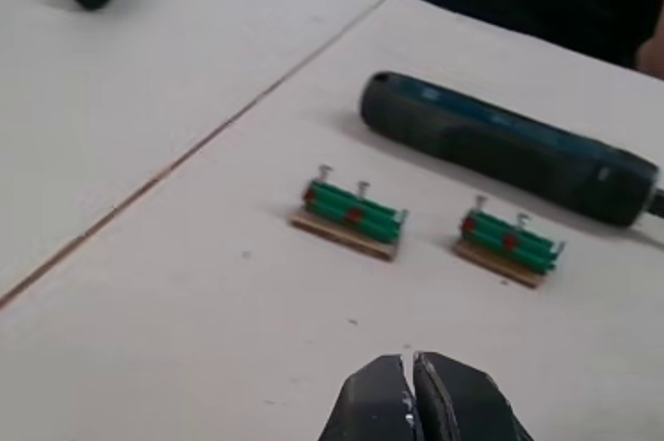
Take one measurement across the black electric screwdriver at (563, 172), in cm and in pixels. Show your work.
Real size ≈ 3.7 cm
Edges: (552, 202), (577, 135)
Size in pixels = √((577 - 552)² + (202 - 135)²) = 72 px
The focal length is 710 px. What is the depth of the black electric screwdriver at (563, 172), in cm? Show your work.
Distance from the camera = focal length × real size / size in pixels = 710 × 3.7 / 72 = 36.5 cm
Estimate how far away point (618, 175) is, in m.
0.362
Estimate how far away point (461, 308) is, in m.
0.297
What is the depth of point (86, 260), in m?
0.267
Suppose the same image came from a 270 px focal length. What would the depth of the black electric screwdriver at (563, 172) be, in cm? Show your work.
Distance from the camera = focal length × real size / size in pixels = 270 × 3.7 / 72 = 13.9 cm
